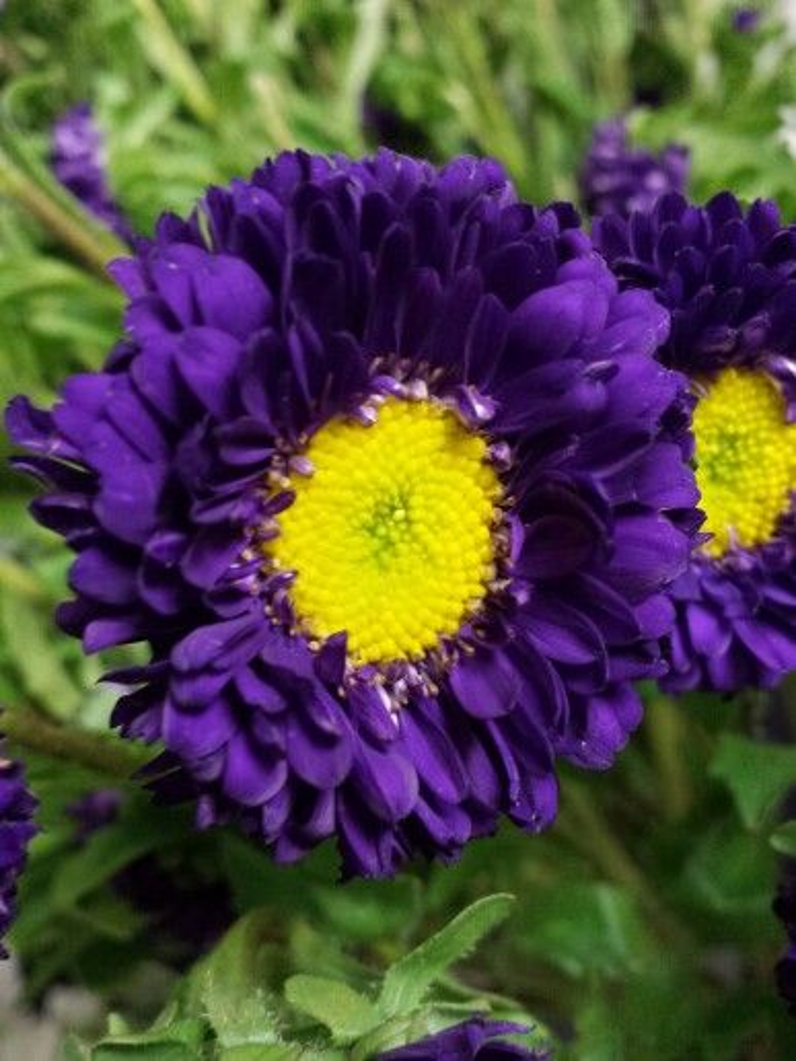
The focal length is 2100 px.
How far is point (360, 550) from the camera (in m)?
0.162
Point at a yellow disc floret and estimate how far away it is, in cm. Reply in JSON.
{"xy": [391, 531], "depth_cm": 16.4}
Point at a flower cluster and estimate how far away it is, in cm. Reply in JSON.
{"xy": [373, 502], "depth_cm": 16.3}
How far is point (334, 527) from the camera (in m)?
0.162
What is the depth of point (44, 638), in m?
0.223
